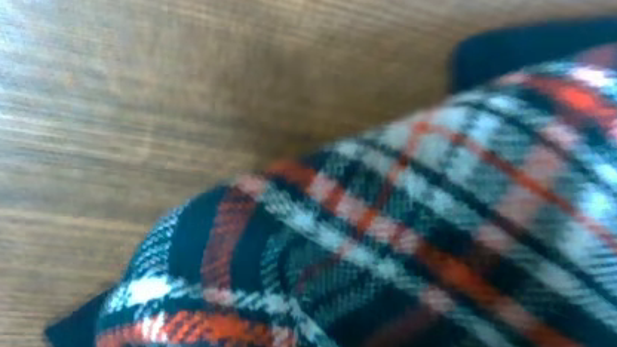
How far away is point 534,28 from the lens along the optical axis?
5.15 inches

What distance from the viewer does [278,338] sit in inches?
3.39

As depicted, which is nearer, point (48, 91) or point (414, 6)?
point (48, 91)

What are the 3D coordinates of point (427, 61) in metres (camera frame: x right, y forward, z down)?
(0.029, 0.125, -0.028)

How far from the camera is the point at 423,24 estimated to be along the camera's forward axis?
0.122 metres

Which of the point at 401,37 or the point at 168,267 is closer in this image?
the point at 168,267

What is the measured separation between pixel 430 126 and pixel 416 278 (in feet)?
0.107

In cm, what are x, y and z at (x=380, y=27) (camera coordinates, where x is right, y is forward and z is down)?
(1.7, 11.9, -3.5)

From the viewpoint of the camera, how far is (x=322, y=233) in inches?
4.04

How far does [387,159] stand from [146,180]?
55mm

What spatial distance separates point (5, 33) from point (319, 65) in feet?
0.223

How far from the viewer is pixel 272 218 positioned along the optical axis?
10.0 centimetres

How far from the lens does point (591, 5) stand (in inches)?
5.33

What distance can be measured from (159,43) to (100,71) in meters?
0.014

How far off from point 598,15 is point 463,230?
0.076m

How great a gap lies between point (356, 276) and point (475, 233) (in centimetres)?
2.8

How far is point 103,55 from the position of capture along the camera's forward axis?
10.1 centimetres

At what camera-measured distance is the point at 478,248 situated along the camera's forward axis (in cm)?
10.8

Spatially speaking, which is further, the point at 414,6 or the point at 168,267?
the point at 414,6

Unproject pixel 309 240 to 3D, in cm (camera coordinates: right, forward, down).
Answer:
(0.0, 10.1, 1.4)

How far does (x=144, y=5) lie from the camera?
0.101m
